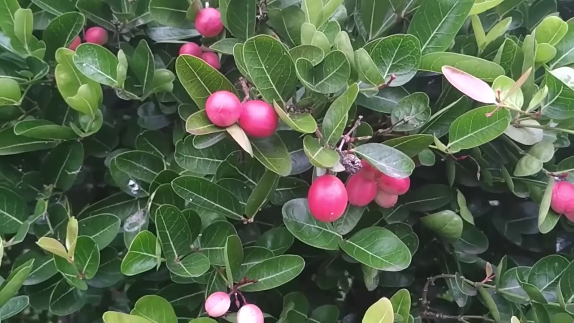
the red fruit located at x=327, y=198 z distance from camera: 34.0 cm
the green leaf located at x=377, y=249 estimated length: 3.4 cm
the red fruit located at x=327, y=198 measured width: 1.9 cm
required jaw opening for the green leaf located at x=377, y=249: 2.0 cm
